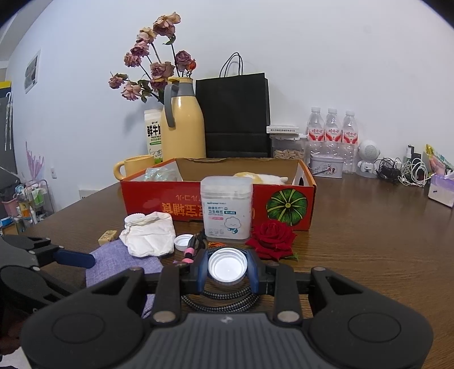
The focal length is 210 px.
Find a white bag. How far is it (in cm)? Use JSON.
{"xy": [149, 235], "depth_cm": 27.3}
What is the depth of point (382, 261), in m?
0.210
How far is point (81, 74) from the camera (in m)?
0.864
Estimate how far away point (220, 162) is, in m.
0.519
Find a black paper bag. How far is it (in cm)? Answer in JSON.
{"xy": [234, 104], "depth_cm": 63.2}
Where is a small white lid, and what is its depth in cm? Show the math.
Pixel: (227, 264)
Opposite edges: (227, 247), (227, 285)
Apparent size = 285 - 247 = 38 px
Physical size ~ 2.3 cm
Depth = focal length * physical size / apparent size = 210 * 2.3 / 38 = 12.7 cm
